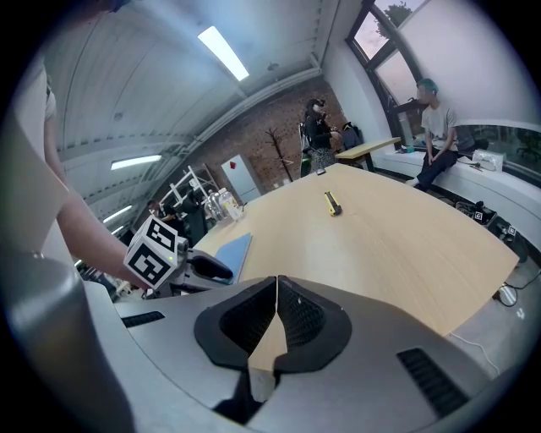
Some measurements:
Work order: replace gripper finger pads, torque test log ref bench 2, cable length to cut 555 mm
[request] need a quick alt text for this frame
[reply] Fisheye view from a gripper over a light wooden table in a workshop-like room, with people in the background.
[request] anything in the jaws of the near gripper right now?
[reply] No, the black jaws look empty.
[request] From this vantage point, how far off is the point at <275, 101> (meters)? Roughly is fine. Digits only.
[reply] 2.41
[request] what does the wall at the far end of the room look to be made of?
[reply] It looks like brick.
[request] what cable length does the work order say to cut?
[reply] 555 mm
